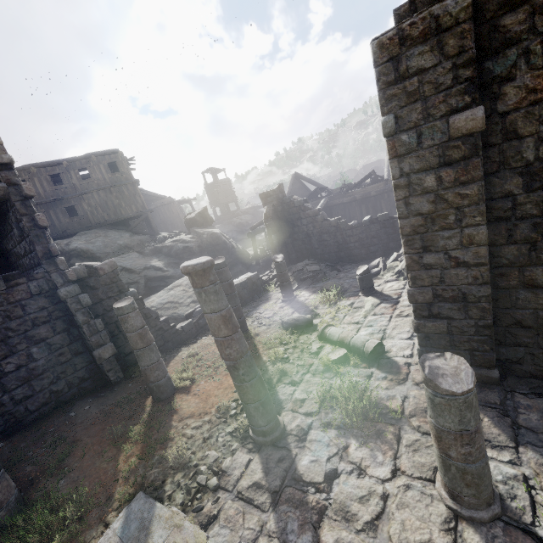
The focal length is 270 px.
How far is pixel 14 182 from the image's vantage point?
738 centimetres

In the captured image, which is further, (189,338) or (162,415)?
(189,338)

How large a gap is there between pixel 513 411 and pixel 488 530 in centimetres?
219

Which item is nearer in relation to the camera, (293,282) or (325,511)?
(325,511)

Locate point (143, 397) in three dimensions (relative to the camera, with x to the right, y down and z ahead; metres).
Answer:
(-3.63, 3.58, 7.72)

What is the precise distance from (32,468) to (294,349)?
22.3 ft

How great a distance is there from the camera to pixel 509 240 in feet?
15.2

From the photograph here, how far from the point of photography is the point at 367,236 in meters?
15.5

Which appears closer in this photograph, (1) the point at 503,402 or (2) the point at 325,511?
(2) the point at 325,511

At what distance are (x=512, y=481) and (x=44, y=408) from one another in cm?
1033

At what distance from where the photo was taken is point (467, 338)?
17.4 feet

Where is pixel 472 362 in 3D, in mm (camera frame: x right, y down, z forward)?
(4022, 1828, 5441)

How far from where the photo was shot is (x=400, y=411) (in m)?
5.23

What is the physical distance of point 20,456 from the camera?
609 cm

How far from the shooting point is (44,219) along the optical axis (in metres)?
7.58

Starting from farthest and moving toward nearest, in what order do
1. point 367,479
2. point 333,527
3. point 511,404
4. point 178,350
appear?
point 178,350 → point 511,404 → point 367,479 → point 333,527

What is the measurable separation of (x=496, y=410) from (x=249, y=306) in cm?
1053

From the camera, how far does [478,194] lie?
171 inches

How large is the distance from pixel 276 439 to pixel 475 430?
141 inches

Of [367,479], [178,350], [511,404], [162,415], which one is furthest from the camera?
[178,350]

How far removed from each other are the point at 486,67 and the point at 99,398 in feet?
37.2

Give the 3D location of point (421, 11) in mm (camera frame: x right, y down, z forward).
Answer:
(2143, -3721, 3885)

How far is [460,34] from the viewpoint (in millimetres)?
3762
